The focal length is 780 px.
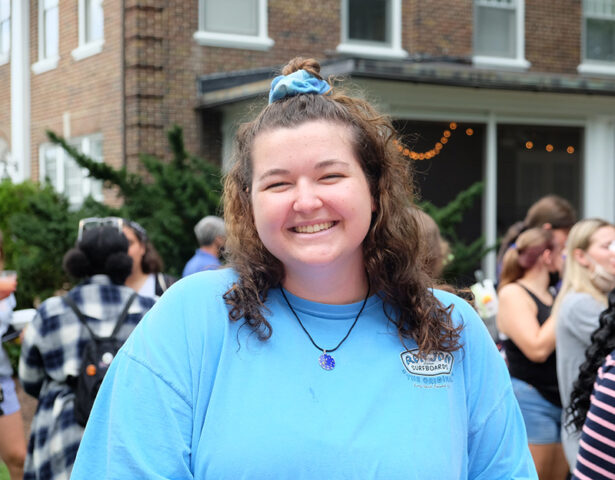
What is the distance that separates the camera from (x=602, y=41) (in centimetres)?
1491

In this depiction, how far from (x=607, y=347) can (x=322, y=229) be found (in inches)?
67.8

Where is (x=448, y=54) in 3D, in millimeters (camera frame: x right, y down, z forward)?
(2456, -3231, 13531)

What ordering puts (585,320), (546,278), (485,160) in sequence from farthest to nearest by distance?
1. (485,160)
2. (546,278)
3. (585,320)

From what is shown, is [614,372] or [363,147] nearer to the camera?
[363,147]

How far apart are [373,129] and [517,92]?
10516 millimetres

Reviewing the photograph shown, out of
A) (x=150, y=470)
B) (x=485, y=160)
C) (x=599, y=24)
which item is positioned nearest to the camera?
(x=150, y=470)

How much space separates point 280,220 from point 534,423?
3114mm

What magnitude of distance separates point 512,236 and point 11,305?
3575mm

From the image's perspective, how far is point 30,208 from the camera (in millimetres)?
9570

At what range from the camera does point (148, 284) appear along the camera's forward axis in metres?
4.67

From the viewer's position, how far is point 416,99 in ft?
37.1

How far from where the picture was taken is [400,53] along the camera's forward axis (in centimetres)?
1313

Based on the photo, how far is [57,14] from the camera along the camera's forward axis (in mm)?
12938

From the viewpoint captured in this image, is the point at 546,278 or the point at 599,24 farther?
the point at 599,24

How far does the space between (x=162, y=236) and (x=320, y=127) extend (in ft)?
23.2

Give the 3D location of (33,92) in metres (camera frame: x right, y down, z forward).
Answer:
(-4.87, -2.62, 13.80)

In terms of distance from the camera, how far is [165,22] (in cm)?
1145

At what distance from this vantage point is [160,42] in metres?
11.4

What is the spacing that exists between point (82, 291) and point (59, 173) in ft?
34.7

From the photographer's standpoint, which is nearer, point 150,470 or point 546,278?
point 150,470

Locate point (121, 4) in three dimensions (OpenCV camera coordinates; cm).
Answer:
(-275, -348, 1149)

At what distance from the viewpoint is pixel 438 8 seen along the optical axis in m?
13.5
